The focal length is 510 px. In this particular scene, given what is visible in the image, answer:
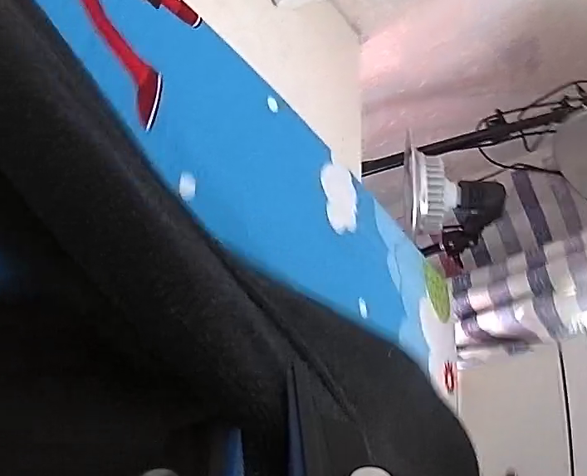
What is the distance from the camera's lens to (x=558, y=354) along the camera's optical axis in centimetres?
52.6

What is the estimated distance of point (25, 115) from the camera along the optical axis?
9.5 centimetres

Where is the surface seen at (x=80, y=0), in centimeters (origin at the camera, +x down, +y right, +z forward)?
(-15.0, -13.0, 27.5)

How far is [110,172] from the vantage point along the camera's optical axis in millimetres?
110

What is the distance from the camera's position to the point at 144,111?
0.965 ft

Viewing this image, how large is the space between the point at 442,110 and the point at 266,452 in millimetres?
891

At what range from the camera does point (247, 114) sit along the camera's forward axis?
0.384 metres

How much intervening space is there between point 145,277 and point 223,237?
206 millimetres

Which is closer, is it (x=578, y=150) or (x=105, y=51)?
(x=105, y=51)

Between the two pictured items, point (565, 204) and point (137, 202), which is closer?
point (137, 202)

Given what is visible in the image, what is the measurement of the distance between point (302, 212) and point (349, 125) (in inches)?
10.31

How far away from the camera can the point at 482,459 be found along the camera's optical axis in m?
0.515

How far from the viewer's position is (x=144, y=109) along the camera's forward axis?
29.5 cm

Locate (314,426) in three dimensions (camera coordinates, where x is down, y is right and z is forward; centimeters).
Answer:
(3.7, 0.4, 9.6)

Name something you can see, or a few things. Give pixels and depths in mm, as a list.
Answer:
- black stand (532,123): 731 mm

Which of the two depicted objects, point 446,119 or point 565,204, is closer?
point 565,204

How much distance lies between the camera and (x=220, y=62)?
14.83 inches

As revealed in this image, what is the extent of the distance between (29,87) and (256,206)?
0.865 ft
